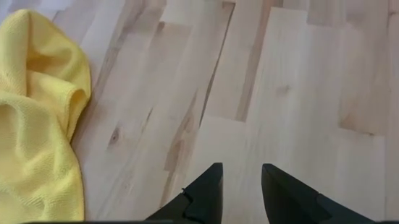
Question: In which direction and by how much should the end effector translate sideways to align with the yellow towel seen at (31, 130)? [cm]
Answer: 19.2 to the left

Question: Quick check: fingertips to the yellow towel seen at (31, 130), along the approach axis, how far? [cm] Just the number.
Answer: 11.2

